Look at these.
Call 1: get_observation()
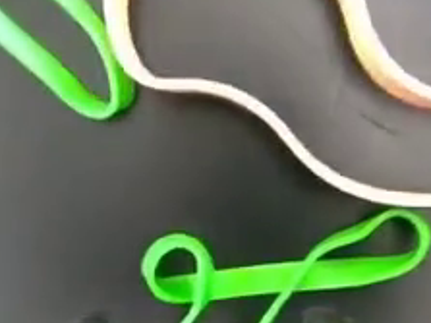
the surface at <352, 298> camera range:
13 centimeters
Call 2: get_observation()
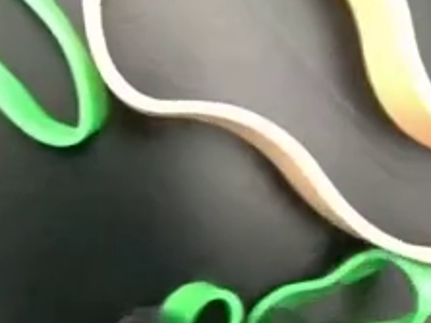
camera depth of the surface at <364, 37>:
10 centimeters
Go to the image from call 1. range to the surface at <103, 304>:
14 centimeters
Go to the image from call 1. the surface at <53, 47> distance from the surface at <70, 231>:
4 centimeters
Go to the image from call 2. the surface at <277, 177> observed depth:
10 centimeters
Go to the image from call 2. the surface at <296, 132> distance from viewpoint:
10 centimeters
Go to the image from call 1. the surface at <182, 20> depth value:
13 centimeters
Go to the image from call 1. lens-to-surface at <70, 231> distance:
14 centimeters
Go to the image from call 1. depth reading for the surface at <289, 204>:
13 centimeters
